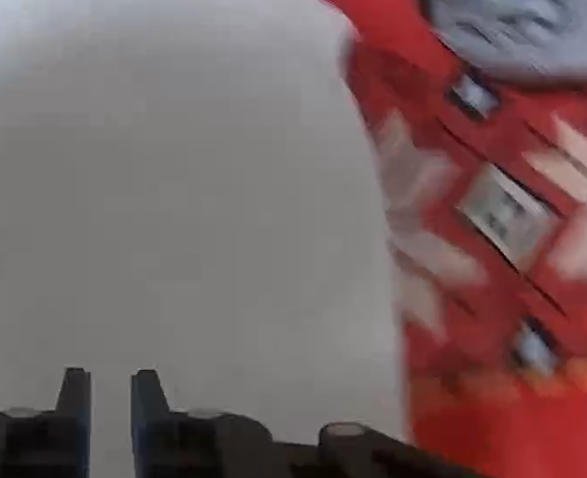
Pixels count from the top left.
**Find the distance between pixel (409, 75) and the camera.
A) 0.095 m B) 0.308 m C) 0.141 m D) 0.209 m**
B)

**Please report the distance between the lens and pixel (449, 30).
A) 0.306 m B) 0.596 m C) 1.161 m D) 2.262 m**
A)

**How far back from the lens is pixel (43, 110)?
A) 0.282 m B) 1.121 m C) 0.446 m D) 0.707 m**
A)

**Does pixel (375, 31) sit beyond the 0.5 m mark from the camera?
A) Yes B) No**
B)

**Give the 3D distance separating pixel (348, 197) and pixel (375, 31).
A) 0.093 m B) 0.047 m**
A)

